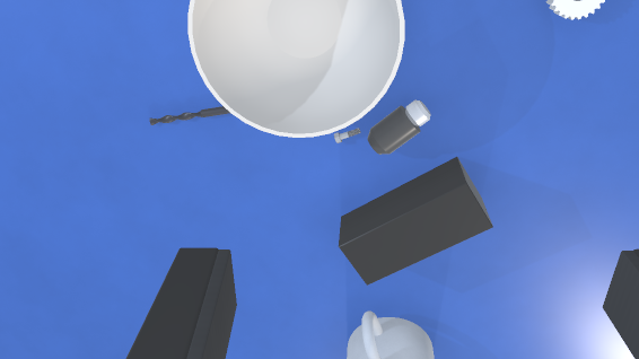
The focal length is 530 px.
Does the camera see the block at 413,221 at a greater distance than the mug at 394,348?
no
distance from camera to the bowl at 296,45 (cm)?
approximately 40.1 cm
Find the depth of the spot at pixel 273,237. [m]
approximately 0.486 m
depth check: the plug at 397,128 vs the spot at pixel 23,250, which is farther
the spot at pixel 23,250
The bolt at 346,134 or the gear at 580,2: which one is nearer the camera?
the gear
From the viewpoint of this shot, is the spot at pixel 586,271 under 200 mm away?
no
